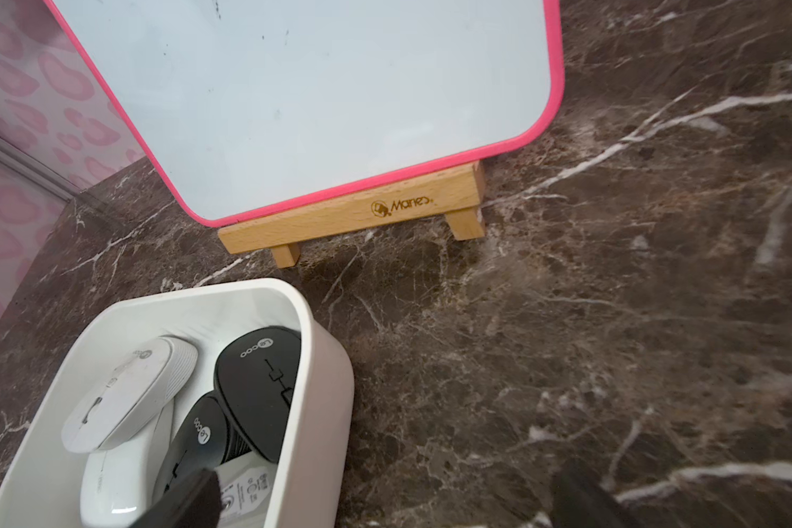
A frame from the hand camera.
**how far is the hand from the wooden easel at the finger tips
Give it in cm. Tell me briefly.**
The gap is 13.8 centimetres.

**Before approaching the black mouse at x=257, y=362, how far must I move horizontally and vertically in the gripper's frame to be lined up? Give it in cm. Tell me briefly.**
You'd move 7.3 centimetres left and 4.4 centimetres down.

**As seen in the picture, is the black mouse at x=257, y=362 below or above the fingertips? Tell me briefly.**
In the picture, the black mouse at x=257, y=362 is above the fingertips.

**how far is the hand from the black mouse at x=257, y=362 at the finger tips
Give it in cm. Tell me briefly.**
The gap is 13.6 centimetres.

